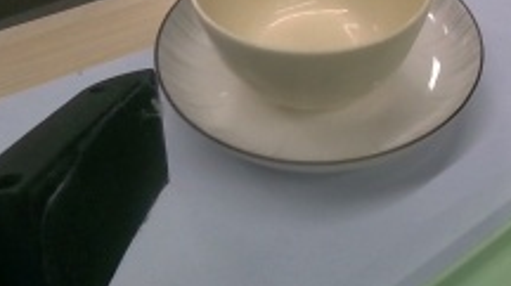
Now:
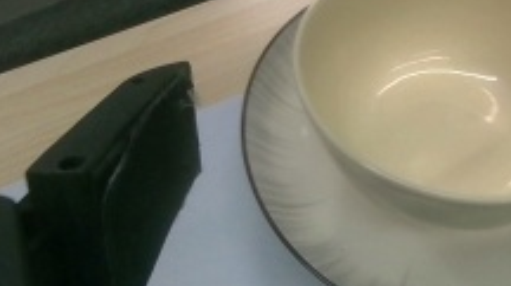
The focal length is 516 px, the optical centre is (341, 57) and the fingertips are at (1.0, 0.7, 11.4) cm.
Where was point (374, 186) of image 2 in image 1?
[257, 62]
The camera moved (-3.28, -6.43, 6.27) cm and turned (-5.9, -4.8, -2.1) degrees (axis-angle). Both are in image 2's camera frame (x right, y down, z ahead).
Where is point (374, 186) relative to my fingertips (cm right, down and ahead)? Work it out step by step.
Same point in image 1: (257, 62)
Lens distortion: small
With the camera's turn undone = (257, 62) rotated by (5.9, 4.8, 2.1) degrees = (301, 7)
Disparity in y = 7 - 186 = -179 px
Pixels from centre = 7 - 57 = -50 px
Depth = (focal length * move down - pixels from centre * move ahead) / disparity = (516 * (-6.43) - (-50) * 6.27) / (-179) = (-3317.88 - (-313.5)) / (-179) = -3004.38 / (-179) = 16.8 cm
Right of the camera = (x - centre x) * depth / focal length = (374 - 341) * 16.8 / 516 = 1.1 cm
Down from the camera = (y - centre y) * depth / focal length = (186 - 57) * 16.8 / 516 = 4.2 cm
From the fingertips = (right, down, depth) - fingertips = (1.1, 4.2, 16.8) - (1.0, 0.7, 11.4) = (0.1, 3.5, 5.4) cm
Would closing now pinch that exact spot? no
